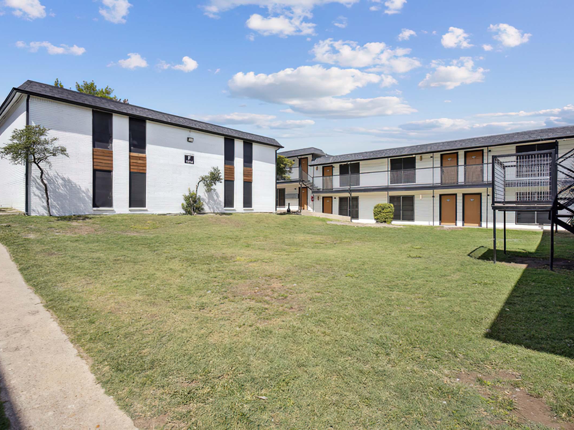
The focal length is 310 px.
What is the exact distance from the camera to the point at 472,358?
11.0 ft

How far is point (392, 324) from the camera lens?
13.8ft

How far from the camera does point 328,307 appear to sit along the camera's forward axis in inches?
188

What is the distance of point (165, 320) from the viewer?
13.9ft

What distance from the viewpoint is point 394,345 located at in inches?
143

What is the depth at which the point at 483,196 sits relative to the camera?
20407 millimetres

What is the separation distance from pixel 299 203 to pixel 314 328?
1020 inches

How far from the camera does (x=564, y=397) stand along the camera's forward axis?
2709 mm

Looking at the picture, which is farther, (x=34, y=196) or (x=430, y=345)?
(x=34, y=196)

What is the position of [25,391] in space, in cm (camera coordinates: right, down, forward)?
(-234, 159, 274)

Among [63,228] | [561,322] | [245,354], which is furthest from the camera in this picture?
[63,228]

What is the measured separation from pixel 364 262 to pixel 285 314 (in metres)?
4.09

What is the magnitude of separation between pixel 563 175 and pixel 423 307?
919 cm

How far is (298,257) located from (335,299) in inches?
145

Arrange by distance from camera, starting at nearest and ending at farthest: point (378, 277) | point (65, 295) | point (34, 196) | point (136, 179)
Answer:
1. point (65, 295)
2. point (378, 277)
3. point (34, 196)
4. point (136, 179)

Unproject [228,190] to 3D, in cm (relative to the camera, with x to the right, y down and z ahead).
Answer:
(-408, -172, 2166)

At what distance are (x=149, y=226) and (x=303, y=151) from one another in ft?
66.9

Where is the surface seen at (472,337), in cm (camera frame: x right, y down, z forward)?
(226, 150, 383)

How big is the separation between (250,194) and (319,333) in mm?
19705

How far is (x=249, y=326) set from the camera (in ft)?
13.6

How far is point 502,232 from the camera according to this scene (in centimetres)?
1556

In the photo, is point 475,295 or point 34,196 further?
point 34,196

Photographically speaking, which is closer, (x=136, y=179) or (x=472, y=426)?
(x=472, y=426)
